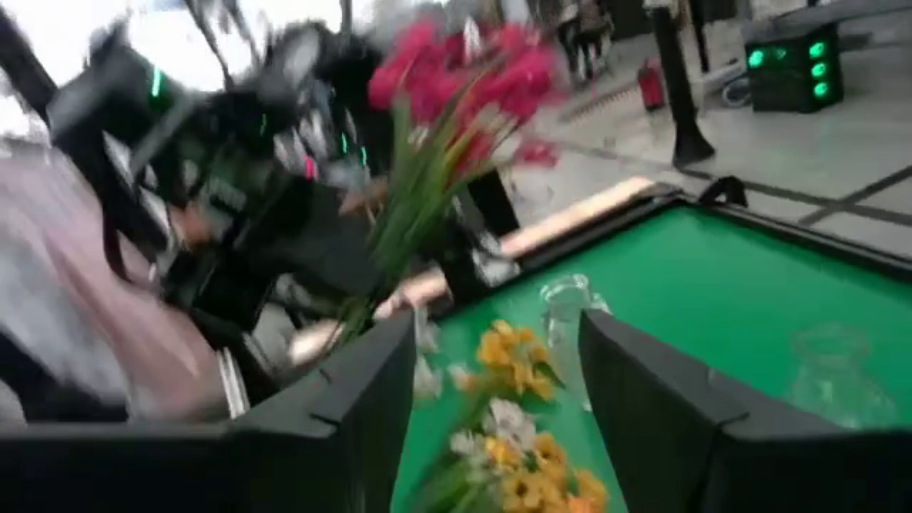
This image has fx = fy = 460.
**What lateral offset separates the vase @ <834, 391> from the gripper's fingertips?**
Right: 8.9 in

**Does pointing the jaws straight at the vase @ <834, 391> require an upward or a downward shift in the gripper camera image?**
Down

**Teleop check — nudging the hand 2.4 in forward, would it still be short of the vase @ <834, 391>? Answer yes or no.**
Yes

